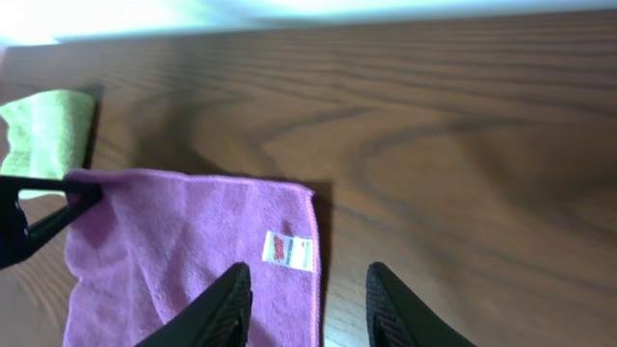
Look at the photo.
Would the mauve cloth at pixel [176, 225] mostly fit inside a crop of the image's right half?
no

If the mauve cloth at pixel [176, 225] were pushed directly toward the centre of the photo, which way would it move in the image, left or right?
right

